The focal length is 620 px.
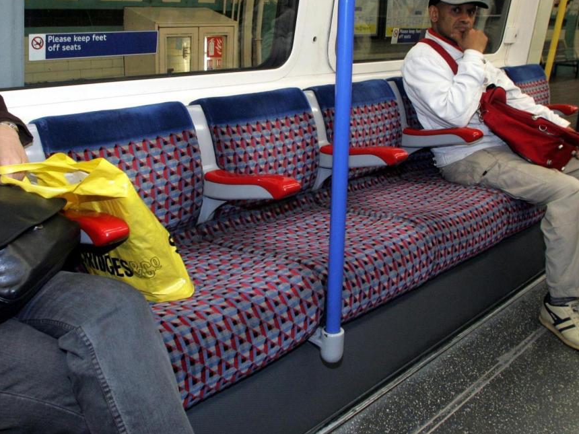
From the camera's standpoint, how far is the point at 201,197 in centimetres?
242

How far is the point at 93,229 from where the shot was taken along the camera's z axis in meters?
1.57

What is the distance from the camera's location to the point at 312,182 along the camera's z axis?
3011mm

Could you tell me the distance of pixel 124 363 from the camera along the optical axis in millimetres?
1333

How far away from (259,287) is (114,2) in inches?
55.9

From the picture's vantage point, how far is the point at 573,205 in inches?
116

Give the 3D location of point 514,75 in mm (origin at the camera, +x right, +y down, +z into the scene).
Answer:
(1593, -1010, 4555)

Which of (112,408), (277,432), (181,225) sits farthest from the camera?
(181,225)

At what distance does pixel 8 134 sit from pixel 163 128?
2.29 ft

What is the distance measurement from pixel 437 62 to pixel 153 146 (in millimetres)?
1661

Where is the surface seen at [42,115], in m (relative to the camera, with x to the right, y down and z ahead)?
(-0.94, -0.38, 2.28)

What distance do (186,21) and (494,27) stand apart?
10.2ft

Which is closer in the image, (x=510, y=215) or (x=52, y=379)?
(x=52, y=379)

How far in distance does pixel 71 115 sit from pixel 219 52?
1114 millimetres

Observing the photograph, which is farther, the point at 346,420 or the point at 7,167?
the point at 346,420

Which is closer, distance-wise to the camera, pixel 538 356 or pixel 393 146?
pixel 538 356

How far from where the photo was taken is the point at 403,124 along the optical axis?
3514 mm

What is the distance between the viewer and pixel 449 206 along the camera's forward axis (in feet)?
9.58

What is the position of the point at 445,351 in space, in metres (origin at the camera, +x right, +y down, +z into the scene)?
(0.68, 0.59, 2.76)

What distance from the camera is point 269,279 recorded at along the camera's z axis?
1.98 metres

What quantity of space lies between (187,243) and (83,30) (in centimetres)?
93

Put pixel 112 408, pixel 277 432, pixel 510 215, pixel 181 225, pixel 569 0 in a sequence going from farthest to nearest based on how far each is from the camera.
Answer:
1. pixel 569 0
2. pixel 510 215
3. pixel 181 225
4. pixel 277 432
5. pixel 112 408

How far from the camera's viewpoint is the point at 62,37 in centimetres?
231
